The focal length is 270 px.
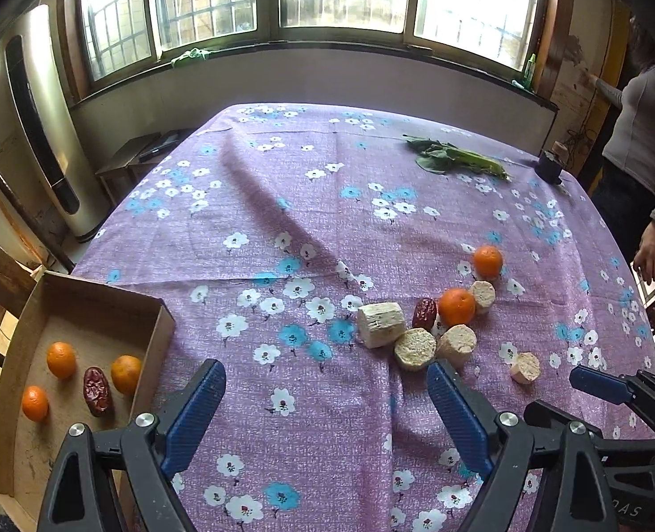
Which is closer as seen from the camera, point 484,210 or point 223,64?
point 484,210

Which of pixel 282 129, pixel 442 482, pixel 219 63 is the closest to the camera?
pixel 442 482

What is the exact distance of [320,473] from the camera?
149 mm

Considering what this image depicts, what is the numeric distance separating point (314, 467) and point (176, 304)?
18.8cm

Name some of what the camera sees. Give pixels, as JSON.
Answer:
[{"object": "bystander", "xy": [639, 133]}]

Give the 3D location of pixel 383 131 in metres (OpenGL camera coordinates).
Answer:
(0.104, 0.256, -0.465)

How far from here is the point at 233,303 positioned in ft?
0.767

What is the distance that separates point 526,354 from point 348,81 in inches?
45.53

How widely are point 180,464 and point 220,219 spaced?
281 millimetres

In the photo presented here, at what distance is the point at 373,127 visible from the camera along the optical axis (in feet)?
1.549

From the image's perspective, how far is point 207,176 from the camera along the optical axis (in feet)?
1.197

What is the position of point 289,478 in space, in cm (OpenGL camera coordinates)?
(-2.7, -14.6, -14.6)

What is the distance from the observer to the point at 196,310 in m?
0.228

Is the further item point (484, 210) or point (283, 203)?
point (484, 210)

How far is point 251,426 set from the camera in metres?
0.168

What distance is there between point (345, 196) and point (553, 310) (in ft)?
0.944

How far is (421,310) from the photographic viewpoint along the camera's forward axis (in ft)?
0.694

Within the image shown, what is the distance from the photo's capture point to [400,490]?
13.9cm
